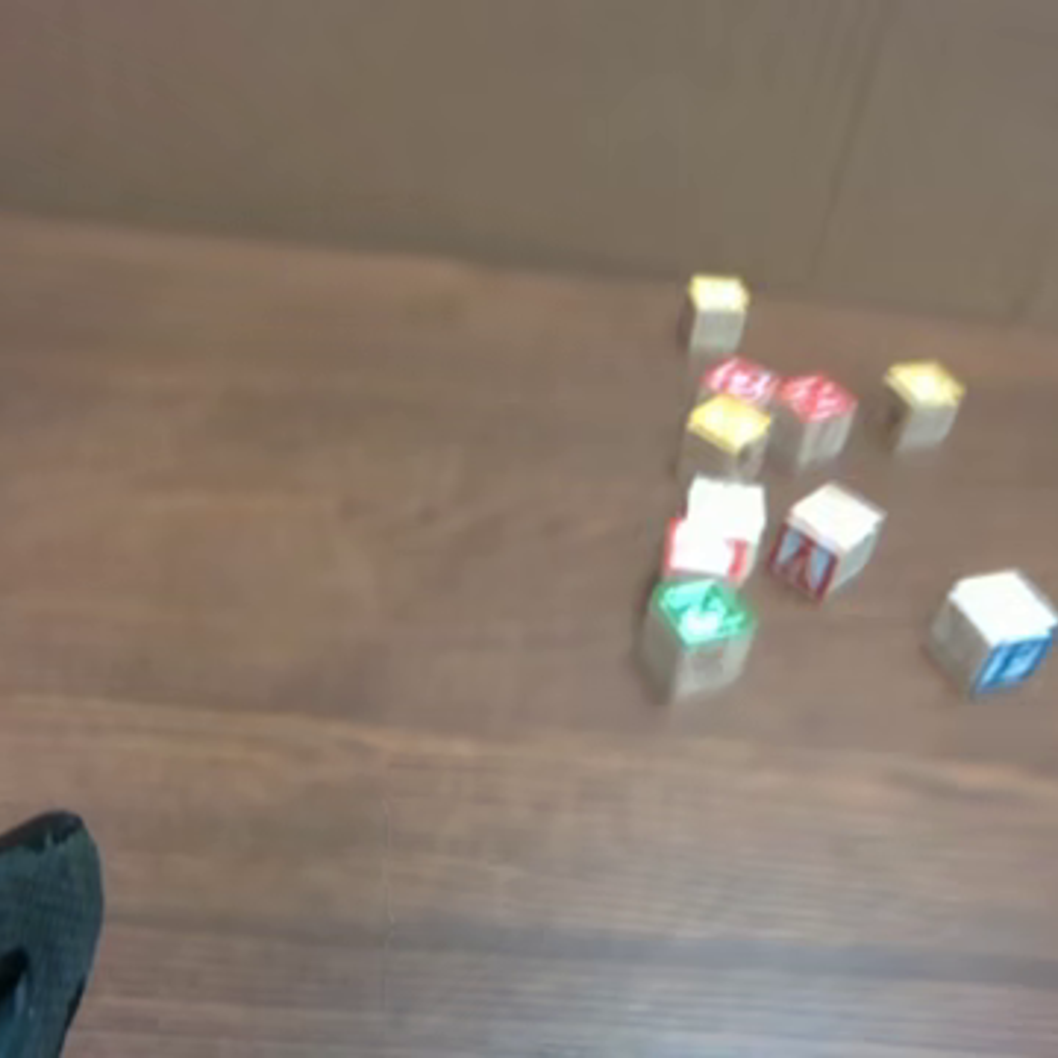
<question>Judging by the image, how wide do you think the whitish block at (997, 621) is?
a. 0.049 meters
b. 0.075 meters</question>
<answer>a</answer>
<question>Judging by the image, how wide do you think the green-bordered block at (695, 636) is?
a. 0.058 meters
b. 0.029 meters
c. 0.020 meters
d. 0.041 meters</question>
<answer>d</answer>
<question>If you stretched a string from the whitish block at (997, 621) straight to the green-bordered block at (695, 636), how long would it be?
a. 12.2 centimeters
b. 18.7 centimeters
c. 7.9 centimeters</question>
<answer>a</answer>
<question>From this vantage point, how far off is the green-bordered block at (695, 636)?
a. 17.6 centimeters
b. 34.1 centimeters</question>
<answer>b</answer>
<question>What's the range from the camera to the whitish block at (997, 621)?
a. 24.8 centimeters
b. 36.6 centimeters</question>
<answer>b</answer>
